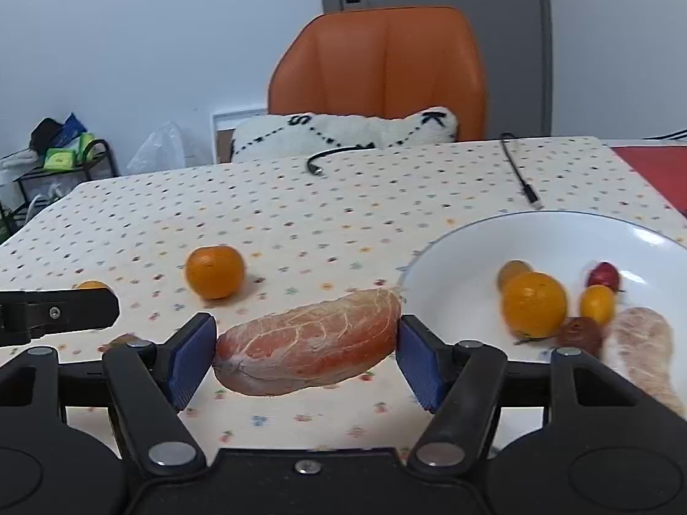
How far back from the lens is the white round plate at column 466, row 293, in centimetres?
26.4 centimetres, roughly.
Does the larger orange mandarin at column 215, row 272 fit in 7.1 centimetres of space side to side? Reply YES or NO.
YES
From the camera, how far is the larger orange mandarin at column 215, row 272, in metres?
It's roughly 0.304 metres from the lens.
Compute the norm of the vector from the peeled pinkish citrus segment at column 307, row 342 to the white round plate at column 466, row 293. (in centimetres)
I get 17.1 centimetres.
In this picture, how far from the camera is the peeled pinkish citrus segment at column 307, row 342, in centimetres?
Roughly 12.3 centimetres from the viewpoint.
